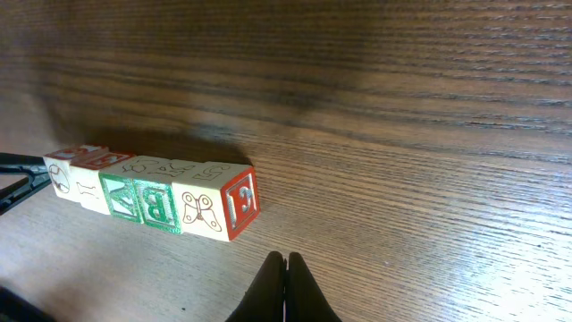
Would you say the red-letter block at (239,201) is left or right of the gripper? Use a full sentence. To bring the tool in line with the red-letter block at (239,201), nudge it left.
how far do the fingers have to go forward to get to the red-letter block at (239,201)
Answer in centimeters. Use a full sentence. In the gripper's forward direction, the gap from the tips to the red-letter block at (239,201) measures 5.1 centimetres.
